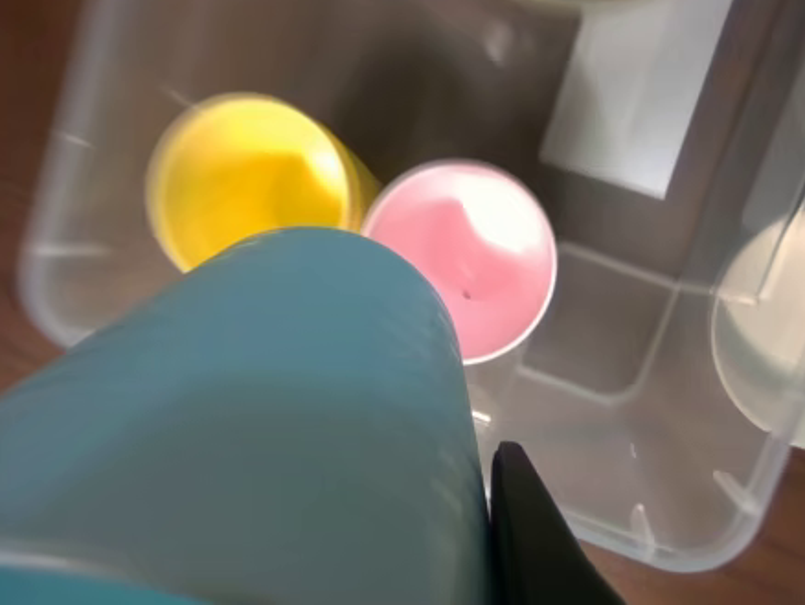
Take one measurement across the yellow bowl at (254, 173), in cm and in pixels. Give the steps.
Real span ≈ 7.9 cm
Edges: (148, 196), (347, 149)
Span in the image = sqrt((347 - 148)^2 + (196 - 149)^2) = 204 px
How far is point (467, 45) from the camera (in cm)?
32.7
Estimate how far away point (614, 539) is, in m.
0.220
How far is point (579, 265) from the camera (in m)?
0.333
